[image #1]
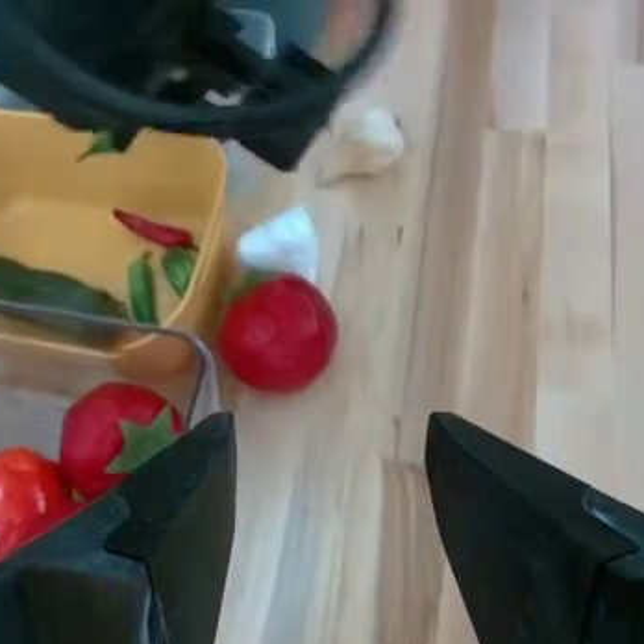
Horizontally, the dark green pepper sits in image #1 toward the left.
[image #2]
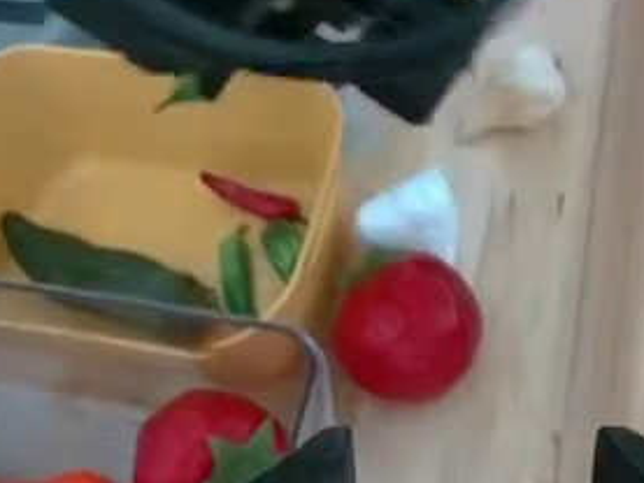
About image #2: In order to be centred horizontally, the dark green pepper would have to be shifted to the right.
